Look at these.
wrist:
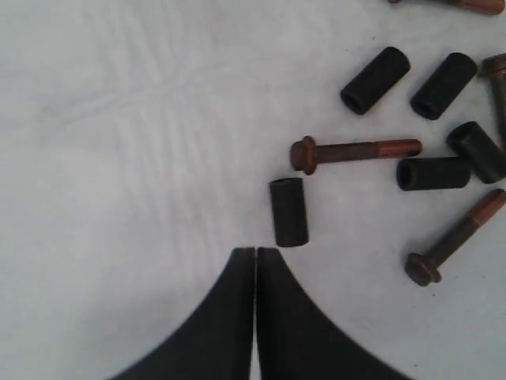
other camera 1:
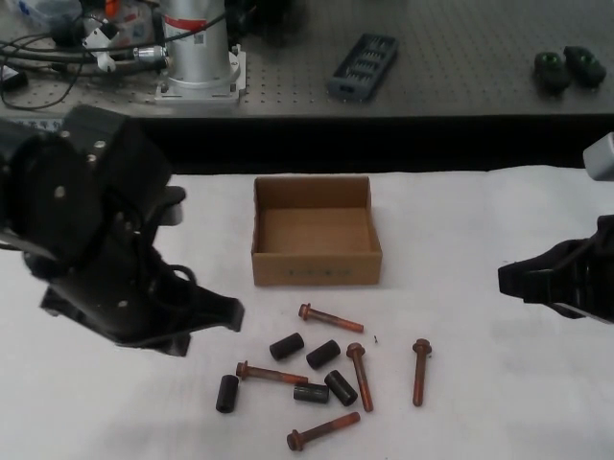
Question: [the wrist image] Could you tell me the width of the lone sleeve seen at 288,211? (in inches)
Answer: 0.7 in

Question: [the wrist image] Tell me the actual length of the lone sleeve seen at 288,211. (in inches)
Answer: 1.3 in

